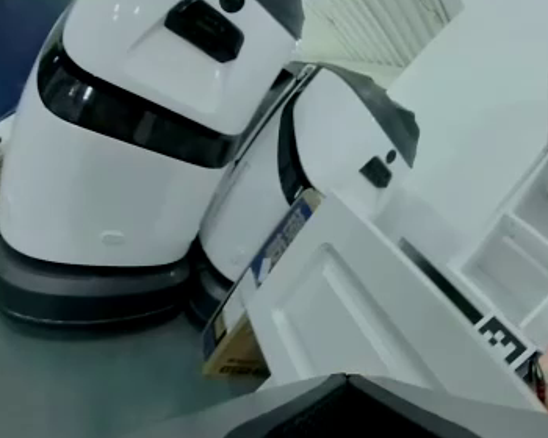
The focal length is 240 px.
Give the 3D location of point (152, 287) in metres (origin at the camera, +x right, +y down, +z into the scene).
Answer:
(-0.366, 0.187, 0.684)

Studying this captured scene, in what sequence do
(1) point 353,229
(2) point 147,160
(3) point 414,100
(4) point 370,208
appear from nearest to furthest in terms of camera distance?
(1) point 353,229
(2) point 147,160
(4) point 370,208
(3) point 414,100

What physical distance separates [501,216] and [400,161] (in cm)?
40.1

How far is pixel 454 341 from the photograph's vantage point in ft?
0.386

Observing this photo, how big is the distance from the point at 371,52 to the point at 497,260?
3685 mm

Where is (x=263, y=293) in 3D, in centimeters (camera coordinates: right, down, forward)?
(-1.6, 9.9, 31.5)

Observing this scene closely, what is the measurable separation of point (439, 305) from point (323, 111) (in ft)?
2.279

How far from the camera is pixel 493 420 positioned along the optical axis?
0.035 meters

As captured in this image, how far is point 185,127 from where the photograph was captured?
53.1 centimetres

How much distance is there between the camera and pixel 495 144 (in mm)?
748

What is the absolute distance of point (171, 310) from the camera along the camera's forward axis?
786mm

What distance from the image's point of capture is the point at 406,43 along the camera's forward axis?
7.506 feet

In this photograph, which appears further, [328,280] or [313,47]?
[313,47]

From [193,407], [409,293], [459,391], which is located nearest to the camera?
[459,391]

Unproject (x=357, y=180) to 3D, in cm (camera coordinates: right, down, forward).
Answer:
(27.1, -13.4, 75.5)

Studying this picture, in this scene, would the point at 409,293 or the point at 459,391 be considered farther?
the point at 409,293

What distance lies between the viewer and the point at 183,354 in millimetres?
720

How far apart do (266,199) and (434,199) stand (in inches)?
29.26

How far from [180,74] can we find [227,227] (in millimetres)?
479

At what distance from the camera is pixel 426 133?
3.436 ft

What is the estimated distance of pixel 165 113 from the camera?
488mm

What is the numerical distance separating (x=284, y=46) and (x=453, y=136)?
915 millimetres

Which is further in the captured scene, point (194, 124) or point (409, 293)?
point (194, 124)
